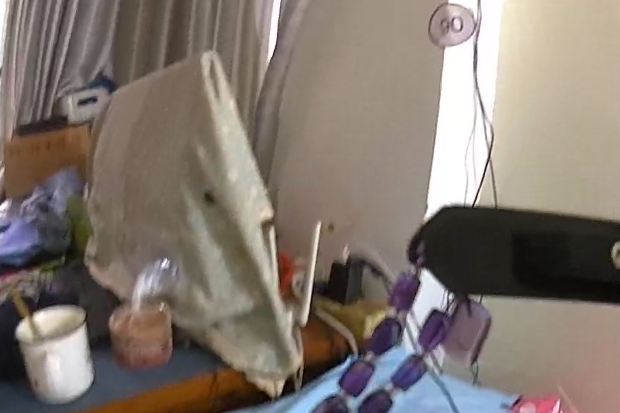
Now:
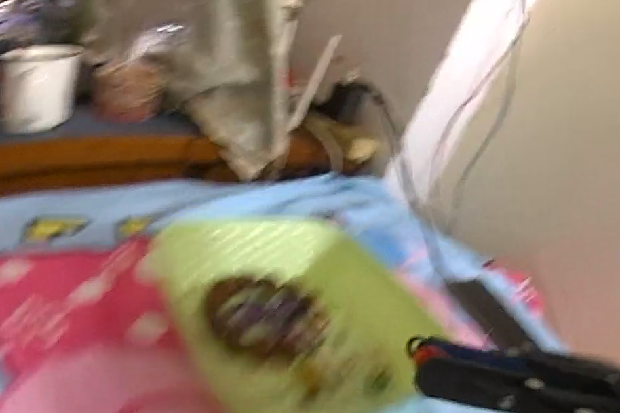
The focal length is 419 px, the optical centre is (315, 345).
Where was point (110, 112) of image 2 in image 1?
[133, 363]
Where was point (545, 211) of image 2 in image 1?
[559, 327]
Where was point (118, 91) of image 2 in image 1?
[134, 345]
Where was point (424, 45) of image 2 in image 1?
[404, 200]
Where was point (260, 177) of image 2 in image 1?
[286, 389]
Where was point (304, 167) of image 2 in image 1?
[324, 359]
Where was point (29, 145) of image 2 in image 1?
out of view
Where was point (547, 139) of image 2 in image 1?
hidden
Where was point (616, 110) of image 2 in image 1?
[601, 199]
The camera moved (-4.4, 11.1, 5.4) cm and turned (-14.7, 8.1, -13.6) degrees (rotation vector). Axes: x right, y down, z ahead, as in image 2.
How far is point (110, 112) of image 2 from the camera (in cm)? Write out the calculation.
Match in image 1: (133, 363)
Lens distortion: too large to triangulate
Depth by eye ~ 40.1 cm
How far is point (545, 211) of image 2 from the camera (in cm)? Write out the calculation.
Match in image 1: (559, 327)
Lens distortion: too large to triangulate
Depth by eye ~ 56.6 cm
